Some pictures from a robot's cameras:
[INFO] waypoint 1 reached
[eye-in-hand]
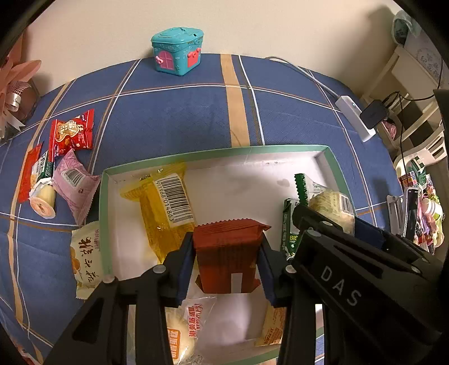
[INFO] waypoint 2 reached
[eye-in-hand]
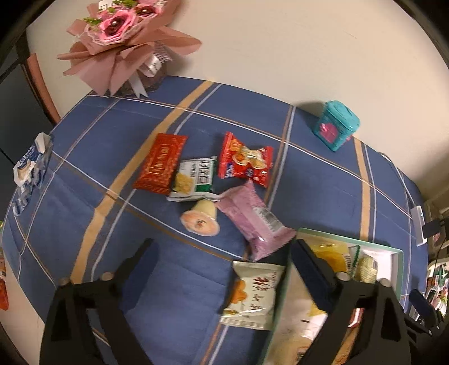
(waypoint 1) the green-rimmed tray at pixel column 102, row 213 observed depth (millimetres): 141
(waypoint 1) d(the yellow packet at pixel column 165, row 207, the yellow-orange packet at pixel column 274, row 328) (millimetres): 155
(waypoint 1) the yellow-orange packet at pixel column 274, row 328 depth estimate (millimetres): 126
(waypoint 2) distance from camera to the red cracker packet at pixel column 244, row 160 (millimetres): 235
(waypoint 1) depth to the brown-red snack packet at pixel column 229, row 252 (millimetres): 96
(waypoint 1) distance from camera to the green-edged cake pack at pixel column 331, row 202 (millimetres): 121
